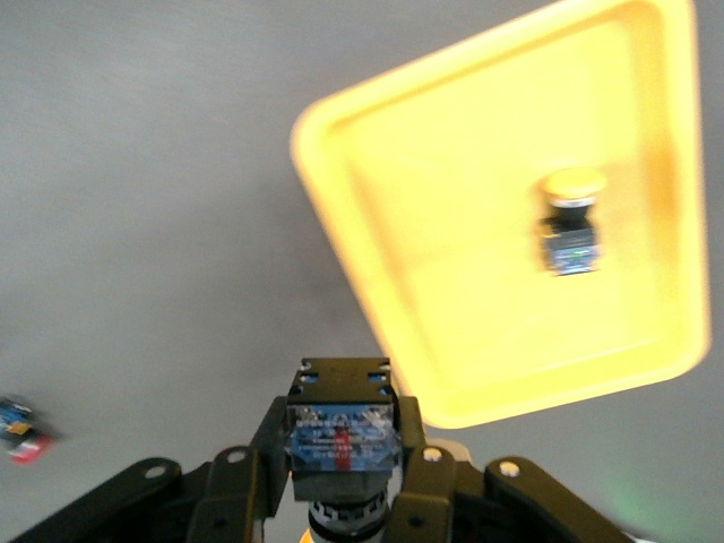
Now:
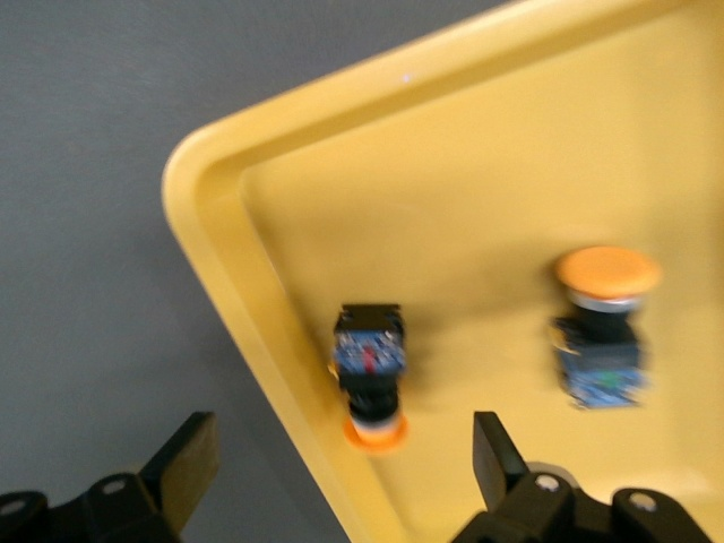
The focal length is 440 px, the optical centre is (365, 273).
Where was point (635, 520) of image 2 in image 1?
on the gripper
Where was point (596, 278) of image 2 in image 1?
[566, 186]
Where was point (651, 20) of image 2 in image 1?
[594, 26]
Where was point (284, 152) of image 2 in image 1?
[368, 114]
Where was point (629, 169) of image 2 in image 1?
[585, 117]
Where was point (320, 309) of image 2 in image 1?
[386, 222]
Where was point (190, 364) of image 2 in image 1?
[290, 270]
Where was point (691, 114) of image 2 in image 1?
[621, 82]
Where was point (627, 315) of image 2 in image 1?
[585, 209]
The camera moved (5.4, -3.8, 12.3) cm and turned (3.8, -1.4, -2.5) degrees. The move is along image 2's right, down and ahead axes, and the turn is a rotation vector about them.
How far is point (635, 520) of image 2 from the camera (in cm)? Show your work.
In image 1: it moves with the camera, so can't triangulate
Depth by eye ≈ 8.9 cm
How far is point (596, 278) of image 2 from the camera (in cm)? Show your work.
In image 1: (566, 186)
Lens distortion: small
With the camera's turn undone = (566, 186) rotated by (-3.8, 1.4, 2.5) degrees = (580, 224)
Disparity in y = 224 - 278 = -54 px
Pixels from centre = 224 - 273 = -49 px
Depth = (focal length × move down - pixels from centre × move ahead) / disparity = (440 × (-3.8) - (-49) × 12.3) / (-54) = (-1672 - (-602.7)) / (-54) = -1069.3 / (-54) = 19.8 cm
